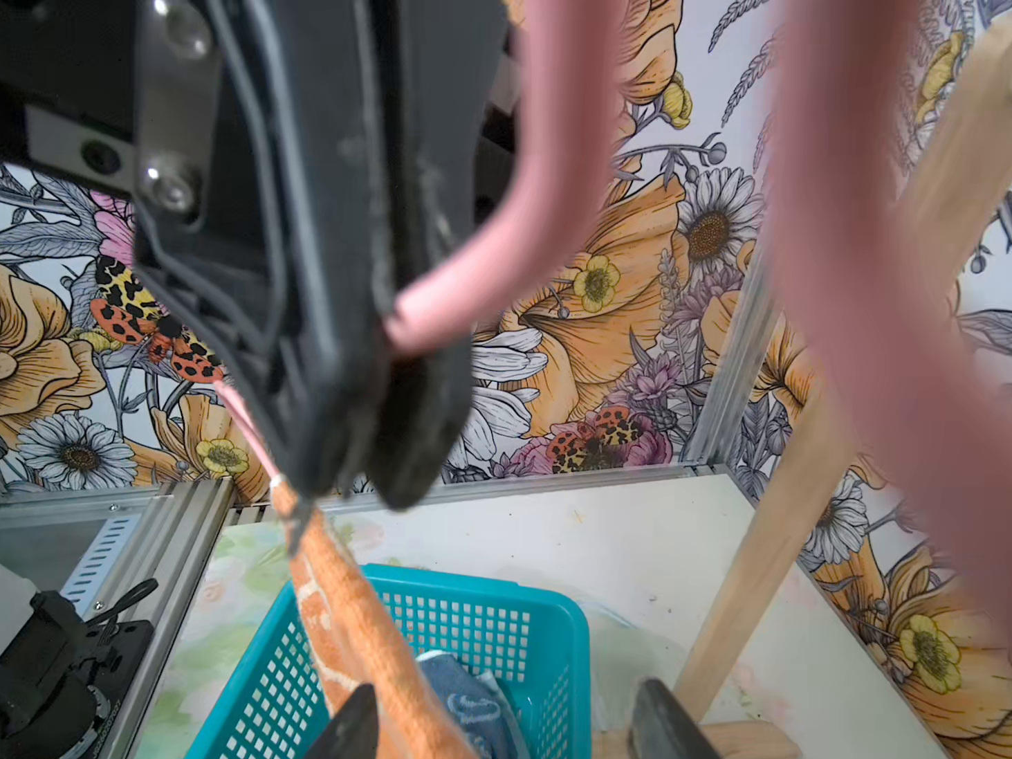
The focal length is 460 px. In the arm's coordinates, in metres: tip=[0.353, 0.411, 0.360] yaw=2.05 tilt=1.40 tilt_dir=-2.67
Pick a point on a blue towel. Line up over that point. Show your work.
Blue towel: at (471, 696)
Where the gripper would land: below the picture
Gap right in the picture ≈ -0.021 m
Gap up in the picture ≈ 0.151 m
Picture right, in the arm's axes = (cos(yaw), sin(yaw)) = (cos(2.05), sin(2.05)) = (-0.461, 0.887)
Picture up, in the arm's axes = (-sin(yaw), cos(yaw)) = (-0.887, -0.461)
Move = gap right · picture right + gap up · picture up = -0.021 · (-0.461, 0.887) + 0.151 · (-0.887, -0.461) = (-0.124, -0.088) m
Goal = tip + move = (0.353, 0.411) + (-0.124, -0.088) = (0.229, 0.323) m
Distance to move = √((-0.124)² + (-0.088)²) = 0.152 m
Lined up to begin with (within 0.02 m)? 0.152 ≥ 0.02, so no
